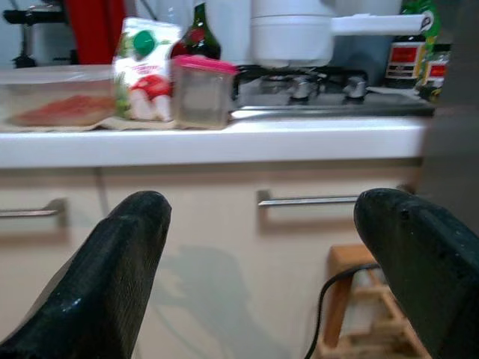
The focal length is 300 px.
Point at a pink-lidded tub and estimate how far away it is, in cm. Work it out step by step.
Position in the image: (200, 90)
Edges: (203, 57), (203, 129)
Span in the image = 129 − 57 = 72 px
Actual span ≈ 7.3 cm
Distance from the camera = focal length × actual span / span in the image = 300 × 7.3 / 72 = 30.4 cm
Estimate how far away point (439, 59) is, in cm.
60.5
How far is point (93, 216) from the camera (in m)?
0.37
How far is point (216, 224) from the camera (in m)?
0.38
